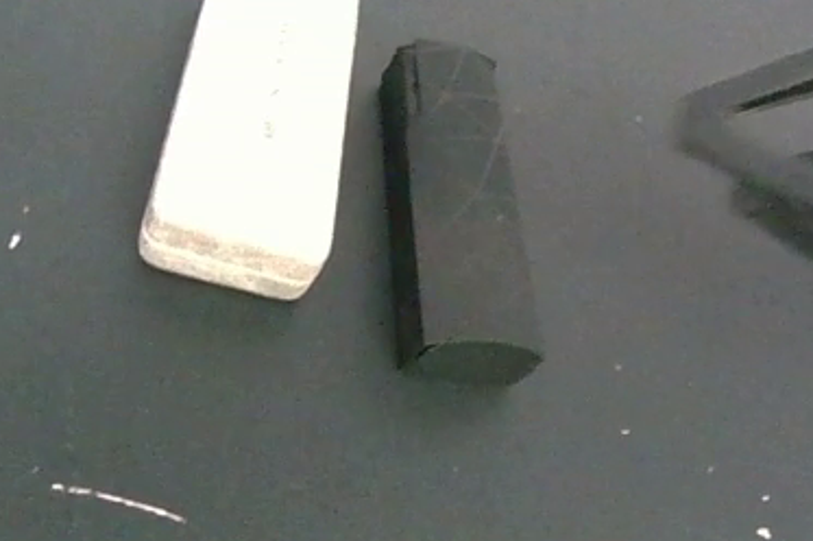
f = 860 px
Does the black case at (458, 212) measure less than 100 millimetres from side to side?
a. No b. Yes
b. Yes
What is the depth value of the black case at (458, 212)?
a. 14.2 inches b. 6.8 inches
a. 14.2 inches
